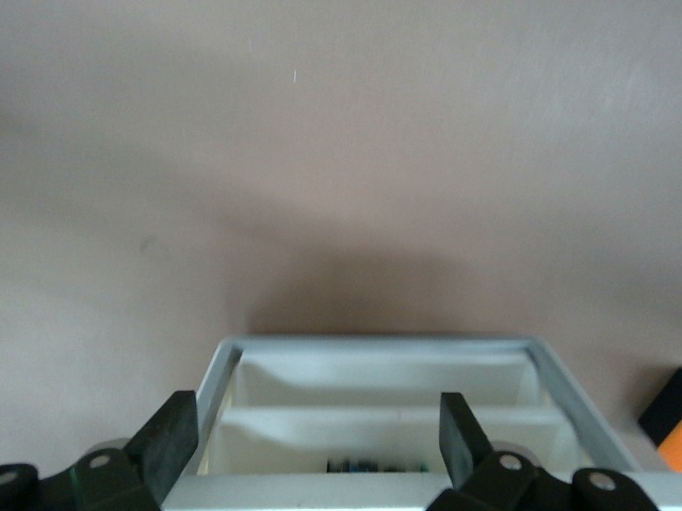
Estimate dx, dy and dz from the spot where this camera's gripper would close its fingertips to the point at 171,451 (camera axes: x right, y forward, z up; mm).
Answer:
(-44, -37, 2)

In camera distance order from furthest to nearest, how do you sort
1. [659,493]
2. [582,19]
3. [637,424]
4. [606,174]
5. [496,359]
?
[637,424] → [496,359] → [606,174] → [582,19] → [659,493]

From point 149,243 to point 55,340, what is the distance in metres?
0.15

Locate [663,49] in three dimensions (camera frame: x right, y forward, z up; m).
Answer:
(0.207, 0.267, 0.137)

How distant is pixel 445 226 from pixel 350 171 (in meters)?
0.09

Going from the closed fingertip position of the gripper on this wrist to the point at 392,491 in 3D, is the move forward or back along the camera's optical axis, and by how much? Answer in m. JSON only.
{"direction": "forward", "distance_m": 0.070}

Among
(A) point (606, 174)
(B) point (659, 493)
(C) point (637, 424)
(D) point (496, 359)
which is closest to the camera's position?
(B) point (659, 493)

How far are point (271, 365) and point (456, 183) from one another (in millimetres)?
213

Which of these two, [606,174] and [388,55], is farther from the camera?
[606,174]

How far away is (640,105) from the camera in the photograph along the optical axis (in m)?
0.28

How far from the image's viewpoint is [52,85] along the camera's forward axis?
0.961 ft

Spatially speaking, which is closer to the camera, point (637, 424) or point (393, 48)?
point (393, 48)

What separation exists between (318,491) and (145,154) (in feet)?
0.86

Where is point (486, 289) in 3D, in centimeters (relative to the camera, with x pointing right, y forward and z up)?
(11.9, 34.6, -2.4)

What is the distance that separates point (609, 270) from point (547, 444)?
5.80 inches

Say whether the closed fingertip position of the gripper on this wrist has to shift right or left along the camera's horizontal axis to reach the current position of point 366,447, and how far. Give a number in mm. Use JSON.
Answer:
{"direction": "right", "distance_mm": 26}

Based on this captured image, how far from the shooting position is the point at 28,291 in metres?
0.37

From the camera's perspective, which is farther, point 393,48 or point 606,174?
point 606,174

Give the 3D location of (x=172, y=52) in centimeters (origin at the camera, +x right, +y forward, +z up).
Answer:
(-11.8, 28.1, 14.2)

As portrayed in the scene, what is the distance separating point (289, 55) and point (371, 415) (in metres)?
0.26

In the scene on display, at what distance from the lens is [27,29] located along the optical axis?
0.28 meters

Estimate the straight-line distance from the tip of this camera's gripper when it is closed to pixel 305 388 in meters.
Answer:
0.21

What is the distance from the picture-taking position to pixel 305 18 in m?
0.27

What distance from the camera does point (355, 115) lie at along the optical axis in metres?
0.29

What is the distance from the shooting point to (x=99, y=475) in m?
0.10

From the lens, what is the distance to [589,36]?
0.871 ft

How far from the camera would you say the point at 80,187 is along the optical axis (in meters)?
0.33
